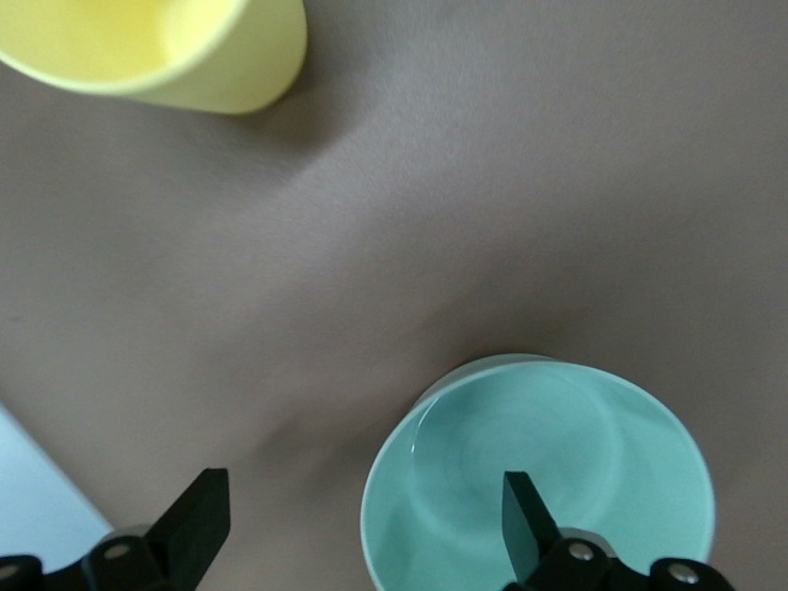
Input: how far do the fingers have to go forward to get to the cup @ x=619, y=473
(in metres) Use a full sentence.
Output: The approach-axis offset between the TCP and the cup @ x=619, y=473 is 0.03 metres.
Input: Is the cup @ x=619, y=473 leftwards compared to the claw?
Output: no
